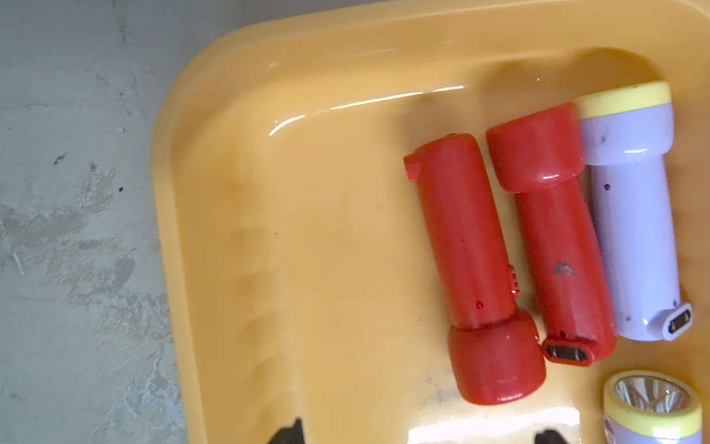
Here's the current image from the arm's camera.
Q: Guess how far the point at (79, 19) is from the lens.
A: Roughly 25.3 centimetres from the viewpoint.
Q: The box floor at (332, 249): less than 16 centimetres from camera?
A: No
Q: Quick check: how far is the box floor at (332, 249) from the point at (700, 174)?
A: I get 18.8 centimetres.
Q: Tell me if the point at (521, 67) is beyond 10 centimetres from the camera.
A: Yes
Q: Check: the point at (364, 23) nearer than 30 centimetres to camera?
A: Yes
